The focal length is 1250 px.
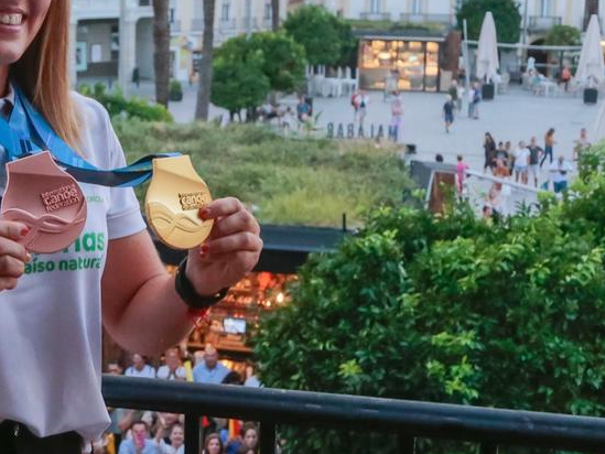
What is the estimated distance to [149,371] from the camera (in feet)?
33.3

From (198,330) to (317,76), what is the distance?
41.7 m

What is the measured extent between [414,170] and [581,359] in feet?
40.8

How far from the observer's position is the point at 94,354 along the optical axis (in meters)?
1.55

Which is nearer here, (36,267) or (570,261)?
(36,267)

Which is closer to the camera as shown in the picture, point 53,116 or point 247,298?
point 53,116

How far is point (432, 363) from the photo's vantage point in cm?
851

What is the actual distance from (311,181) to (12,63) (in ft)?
54.6

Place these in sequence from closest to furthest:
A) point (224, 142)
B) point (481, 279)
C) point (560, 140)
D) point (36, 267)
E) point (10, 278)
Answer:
point (10, 278) < point (36, 267) < point (481, 279) < point (224, 142) < point (560, 140)

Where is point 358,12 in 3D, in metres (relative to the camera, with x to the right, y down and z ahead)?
(2.98, -11.46, 67.49)

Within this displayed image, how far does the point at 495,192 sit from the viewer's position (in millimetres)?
20001

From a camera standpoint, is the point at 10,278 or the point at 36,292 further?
the point at 36,292

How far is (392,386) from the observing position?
29.1 feet

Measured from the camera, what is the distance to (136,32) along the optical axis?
59911 millimetres

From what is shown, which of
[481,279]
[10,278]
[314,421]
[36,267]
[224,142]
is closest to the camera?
[10,278]

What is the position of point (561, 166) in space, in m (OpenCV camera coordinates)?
(5.15, -1.20, 25.52)

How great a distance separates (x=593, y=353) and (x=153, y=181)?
789 cm

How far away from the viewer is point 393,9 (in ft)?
220

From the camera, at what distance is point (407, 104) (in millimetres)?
51616

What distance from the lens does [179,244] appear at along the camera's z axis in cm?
150

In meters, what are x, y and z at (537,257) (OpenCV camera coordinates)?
(1.69, 0.22, 9.23)

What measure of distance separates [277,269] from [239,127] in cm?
1144

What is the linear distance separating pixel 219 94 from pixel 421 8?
33328mm
